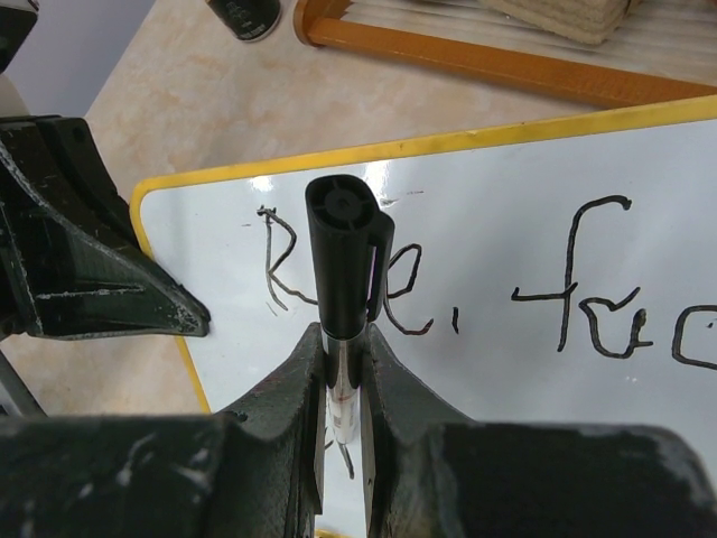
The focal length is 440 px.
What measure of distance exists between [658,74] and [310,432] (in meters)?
0.295

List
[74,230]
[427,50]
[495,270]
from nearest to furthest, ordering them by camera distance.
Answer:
[495,270], [74,230], [427,50]

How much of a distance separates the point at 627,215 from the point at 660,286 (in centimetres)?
2.4

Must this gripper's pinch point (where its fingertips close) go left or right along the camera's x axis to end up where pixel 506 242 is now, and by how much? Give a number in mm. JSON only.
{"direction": "right", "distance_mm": 52}

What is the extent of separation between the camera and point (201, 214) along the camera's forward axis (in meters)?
0.190

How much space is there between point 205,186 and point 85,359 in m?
0.316

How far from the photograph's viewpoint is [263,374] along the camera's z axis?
0.699ft

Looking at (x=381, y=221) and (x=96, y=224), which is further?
(x=96, y=224)

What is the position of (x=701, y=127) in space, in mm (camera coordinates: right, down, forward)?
(87, -37, 110)

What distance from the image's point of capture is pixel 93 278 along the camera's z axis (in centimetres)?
20.9

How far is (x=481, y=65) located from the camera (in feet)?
0.954

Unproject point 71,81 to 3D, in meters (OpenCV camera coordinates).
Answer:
(-0.358, -0.239, 0.540)

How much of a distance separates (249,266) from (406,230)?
0.075m

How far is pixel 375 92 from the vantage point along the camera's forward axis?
0.349 meters

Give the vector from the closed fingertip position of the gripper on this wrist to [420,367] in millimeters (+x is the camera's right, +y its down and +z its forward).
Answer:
(29, 17, 26)

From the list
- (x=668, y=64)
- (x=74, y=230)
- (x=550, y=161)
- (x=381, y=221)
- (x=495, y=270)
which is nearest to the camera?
(x=381, y=221)

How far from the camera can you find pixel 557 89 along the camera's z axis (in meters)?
0.265

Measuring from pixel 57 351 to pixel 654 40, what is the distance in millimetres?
548

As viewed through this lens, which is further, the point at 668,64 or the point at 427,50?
the point at 427,50

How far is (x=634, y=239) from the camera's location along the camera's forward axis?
0.127 m

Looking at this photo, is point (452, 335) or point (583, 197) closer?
point (583, 197)

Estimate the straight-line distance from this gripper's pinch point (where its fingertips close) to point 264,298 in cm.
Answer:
6.1

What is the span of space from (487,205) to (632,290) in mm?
51

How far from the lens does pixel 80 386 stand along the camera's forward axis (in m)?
0.400

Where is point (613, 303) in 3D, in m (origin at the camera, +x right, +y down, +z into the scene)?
(0.080, 0.010, 0.137)

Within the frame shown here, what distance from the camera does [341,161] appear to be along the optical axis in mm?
157

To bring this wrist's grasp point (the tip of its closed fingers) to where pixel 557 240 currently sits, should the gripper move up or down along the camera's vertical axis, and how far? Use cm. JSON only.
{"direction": "up", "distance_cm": 3.0}
